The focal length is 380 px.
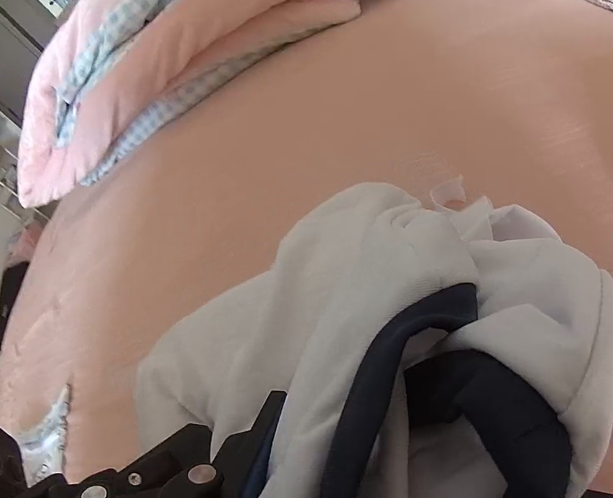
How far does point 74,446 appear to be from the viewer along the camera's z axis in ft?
1.118

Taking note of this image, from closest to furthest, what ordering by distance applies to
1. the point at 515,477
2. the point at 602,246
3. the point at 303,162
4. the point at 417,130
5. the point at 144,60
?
the point at 515,477 < the point at 602,246 < the point at 417,130 < the point at 303,162 < the point at 144,60

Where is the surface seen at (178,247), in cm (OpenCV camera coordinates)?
(-13.4, -0.5, 39.2)

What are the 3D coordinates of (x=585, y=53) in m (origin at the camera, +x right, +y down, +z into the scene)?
(0.209, -0.169, 0.223)

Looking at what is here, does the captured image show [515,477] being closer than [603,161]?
Yes

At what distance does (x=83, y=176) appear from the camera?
76.6 centimetres

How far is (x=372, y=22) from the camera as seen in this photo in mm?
466

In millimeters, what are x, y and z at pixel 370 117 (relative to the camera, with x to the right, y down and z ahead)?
(51, -114, 318)

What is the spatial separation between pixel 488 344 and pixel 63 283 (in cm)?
77.7

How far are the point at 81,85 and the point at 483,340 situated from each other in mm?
859

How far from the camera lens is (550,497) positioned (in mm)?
51

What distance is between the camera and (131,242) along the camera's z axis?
1.628 feet

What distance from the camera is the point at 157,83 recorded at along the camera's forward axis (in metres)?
0.610

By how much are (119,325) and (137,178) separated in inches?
13.64

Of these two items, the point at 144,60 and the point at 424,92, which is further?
the point at 144,60

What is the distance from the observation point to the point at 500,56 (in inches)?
10.81

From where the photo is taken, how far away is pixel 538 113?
216 millimetres

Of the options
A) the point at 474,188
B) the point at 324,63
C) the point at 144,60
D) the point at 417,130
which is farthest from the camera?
the point at 144,60

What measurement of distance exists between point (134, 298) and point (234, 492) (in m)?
0.367

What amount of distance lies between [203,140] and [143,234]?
0.517 feet

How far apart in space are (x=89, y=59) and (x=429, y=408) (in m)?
0.820

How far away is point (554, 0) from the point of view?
28.9cm

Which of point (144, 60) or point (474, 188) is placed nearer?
point (474, 188)
